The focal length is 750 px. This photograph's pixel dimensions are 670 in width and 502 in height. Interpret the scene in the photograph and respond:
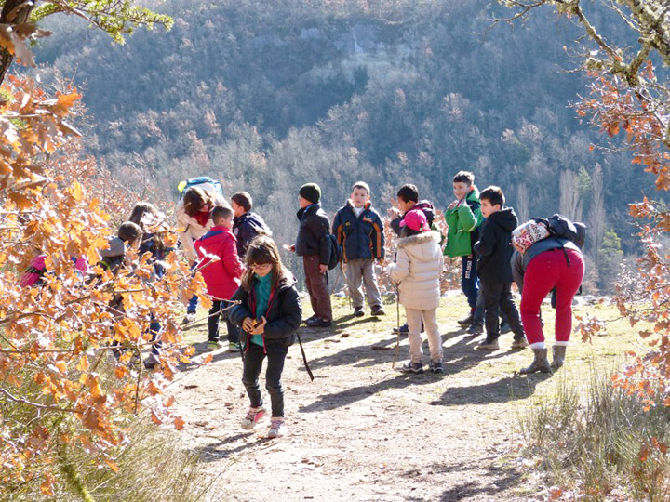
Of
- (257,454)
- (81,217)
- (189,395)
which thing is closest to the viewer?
(81,217)

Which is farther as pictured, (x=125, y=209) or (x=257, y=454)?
(x=125, y=209)

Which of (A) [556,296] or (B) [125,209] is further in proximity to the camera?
(B) [125,209]

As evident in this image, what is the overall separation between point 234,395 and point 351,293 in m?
3.71

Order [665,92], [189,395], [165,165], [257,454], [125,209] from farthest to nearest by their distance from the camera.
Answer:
[165,165] → [125,209] → [189,395] → [257,454] → [665,92]

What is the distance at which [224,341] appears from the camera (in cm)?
890

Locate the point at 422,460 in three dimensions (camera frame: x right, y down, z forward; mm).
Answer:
(604, 1442, 5152)

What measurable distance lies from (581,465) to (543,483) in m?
0.25

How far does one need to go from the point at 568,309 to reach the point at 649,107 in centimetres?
325

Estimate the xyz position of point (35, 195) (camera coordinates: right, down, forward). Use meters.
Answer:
(-0.94, -0.17, 2.37)

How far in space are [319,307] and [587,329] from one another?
5.23 metres

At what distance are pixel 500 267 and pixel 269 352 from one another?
10.6ft

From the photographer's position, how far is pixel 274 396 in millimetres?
5707

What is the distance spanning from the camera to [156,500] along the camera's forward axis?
394 centimetres

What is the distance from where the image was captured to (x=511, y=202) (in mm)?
76250

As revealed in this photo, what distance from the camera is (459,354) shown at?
320 inches

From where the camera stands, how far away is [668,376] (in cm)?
393

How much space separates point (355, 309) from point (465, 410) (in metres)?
4.40

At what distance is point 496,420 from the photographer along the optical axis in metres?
5.83

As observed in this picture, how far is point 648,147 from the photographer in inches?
168

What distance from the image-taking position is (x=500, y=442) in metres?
5.31

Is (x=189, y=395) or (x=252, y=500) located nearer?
(x=252, y=500)

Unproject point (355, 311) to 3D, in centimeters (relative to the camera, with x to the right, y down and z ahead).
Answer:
(28, 85, 1047)
